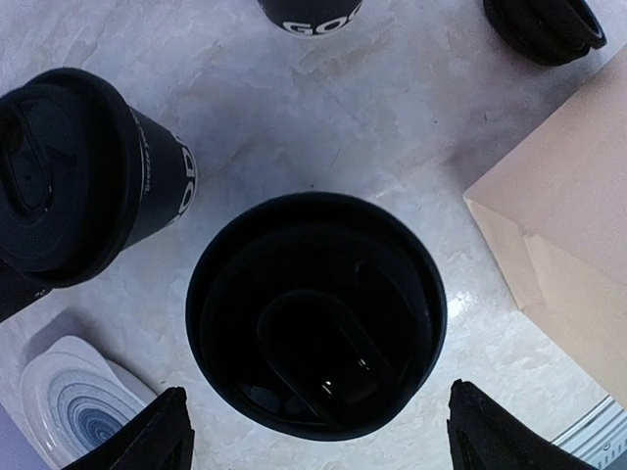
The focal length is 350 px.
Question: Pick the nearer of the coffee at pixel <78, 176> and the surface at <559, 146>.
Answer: the coffee at pixel <78, 176>

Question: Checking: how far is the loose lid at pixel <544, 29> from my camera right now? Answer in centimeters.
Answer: 15.5 cm

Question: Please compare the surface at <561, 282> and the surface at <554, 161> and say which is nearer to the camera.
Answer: the surface at <561, 282>

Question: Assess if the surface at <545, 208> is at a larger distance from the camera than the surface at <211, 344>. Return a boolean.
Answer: true

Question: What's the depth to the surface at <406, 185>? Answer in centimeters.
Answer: 21.2 cm

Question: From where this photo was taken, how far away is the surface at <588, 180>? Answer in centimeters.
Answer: 11.7 cm

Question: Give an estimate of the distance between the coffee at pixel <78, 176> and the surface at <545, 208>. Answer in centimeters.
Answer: 18.6 cm

